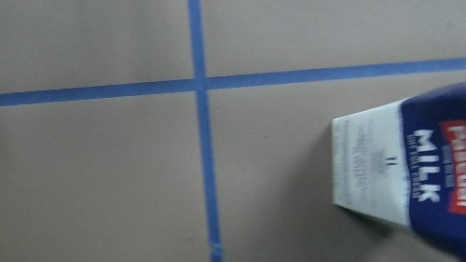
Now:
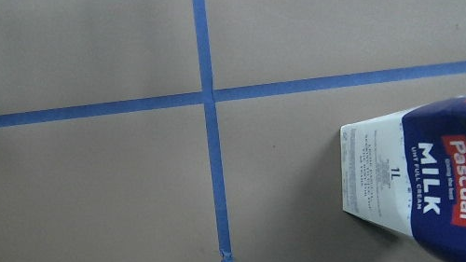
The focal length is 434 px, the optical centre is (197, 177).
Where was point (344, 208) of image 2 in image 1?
[335, 201]
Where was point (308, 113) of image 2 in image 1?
[301, 103]
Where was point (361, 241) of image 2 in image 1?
[352, 235]
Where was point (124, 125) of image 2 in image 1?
[113, 111]
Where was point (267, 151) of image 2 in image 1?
[258, 141]
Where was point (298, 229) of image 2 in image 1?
[289, 222]
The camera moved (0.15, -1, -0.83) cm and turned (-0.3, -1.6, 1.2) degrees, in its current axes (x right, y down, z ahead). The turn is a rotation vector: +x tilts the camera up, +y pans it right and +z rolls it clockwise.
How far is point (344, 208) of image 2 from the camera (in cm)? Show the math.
In image 1: (335, 201)
Lens distortion: small
With the camera's turn undone = (335, 201) rotated by (0.3, 1.6, -1.2) degrees = (349, 196)
Shift in y = 196 − 208 = -12 px
Pixels from centre = 196 − 177 = 19 px
Depth = (focal length × move down − pixels from centre × move ahead) ÷ shift = (434 × (-1) − 19 × (-0.83)) ÷ (-12) = (-434 − (-15.77)) ÷ (-12) = -418.23 ÷ (-12) = 34.9 cm
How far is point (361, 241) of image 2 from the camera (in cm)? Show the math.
In image 1: (352, 235)
Lens distortion: small
With the camera's turn undone = (352, 235) rotated by (0.3, 1.6, -1.2) degrees = (367, 230)
Shift in y = 230 − 241 = -11 px
Pixels from centre = 230 − 177 = 53 px
Depth = (focal length × move down − pixels from centre × move ahead) ÷ shift = (434 × (-1) − 53 × (-0.83)) ÷ (-11) = (-434 − (-43.99)) ÷ (-11) = -390.01 ÷ (-11) = 35.5 cm
